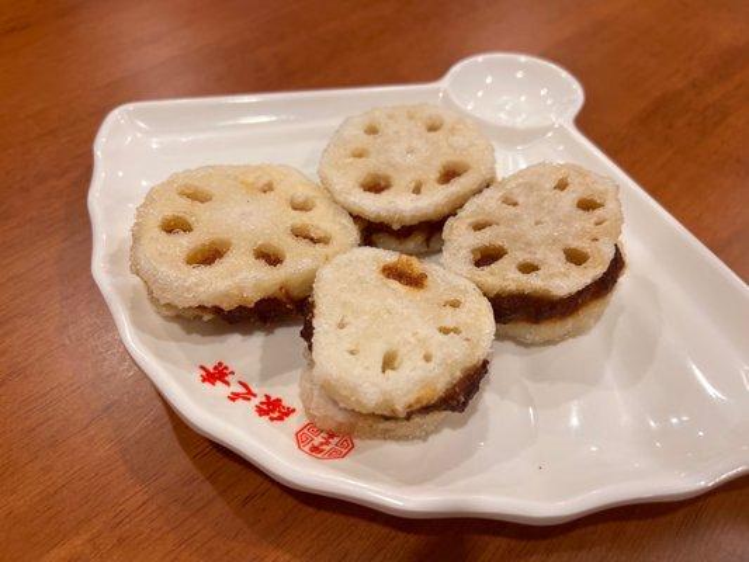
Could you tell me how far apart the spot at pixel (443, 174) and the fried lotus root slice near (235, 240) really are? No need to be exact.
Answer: My estimate is 71 millimeters.
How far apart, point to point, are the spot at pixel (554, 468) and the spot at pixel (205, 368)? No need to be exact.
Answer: I'd say 100 millimeters.
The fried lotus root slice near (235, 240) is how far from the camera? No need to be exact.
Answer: Maybe 305 millimeters.
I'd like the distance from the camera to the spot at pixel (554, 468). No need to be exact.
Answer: It's roughly 280 millimeters from the lens.
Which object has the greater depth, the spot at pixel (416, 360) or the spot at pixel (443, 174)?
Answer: The more distant is the spot at pixel (443, 174).
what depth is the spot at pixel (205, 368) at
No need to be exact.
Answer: Estimated at 297 millimeters.
